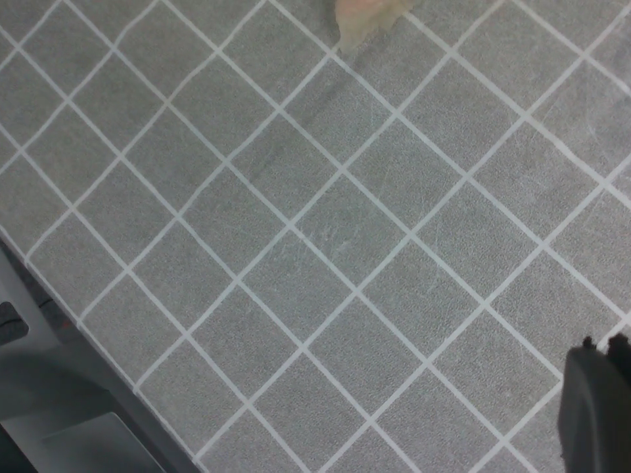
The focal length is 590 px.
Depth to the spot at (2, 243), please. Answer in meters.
About 0.367 m
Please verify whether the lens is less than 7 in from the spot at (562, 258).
No
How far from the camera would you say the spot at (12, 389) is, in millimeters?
About 520 mm
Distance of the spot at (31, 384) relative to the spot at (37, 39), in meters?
About 0.302 m
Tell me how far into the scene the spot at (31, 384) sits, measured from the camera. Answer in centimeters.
About 53.1 cm
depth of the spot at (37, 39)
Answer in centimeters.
About 36.8 cm
